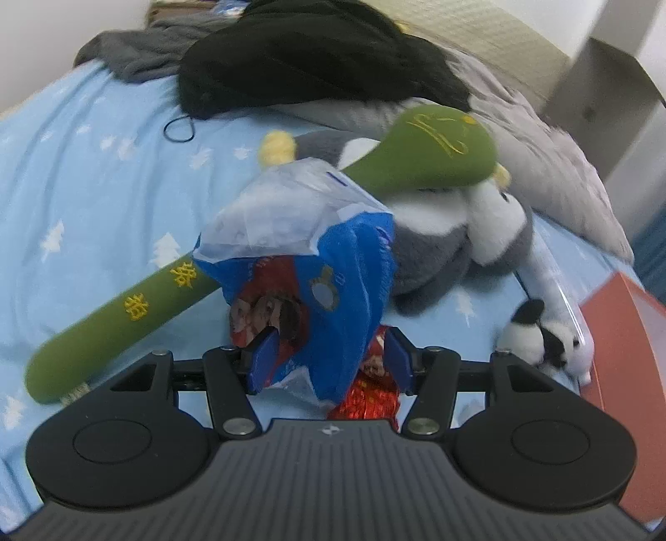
Camera distance of the surface at (386, 525)? Measure in millimeters. Format: JSON
=> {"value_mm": 34}
Camera distance of the surface at (210, 329)? Measure in millimeters. Format: JSON
=> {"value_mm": 207}
Camera distance of the surface at (254, 228)? Measure in millimeters. Format: JSON
=> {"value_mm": 119}
Camera distance of the surface at (91, 272)? Measure in millimeters. Format: JSON
=> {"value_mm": 203}
Camera distance of the surface at (370, 310)? Measure in millimeters. Format: JSON
=> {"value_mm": 144}
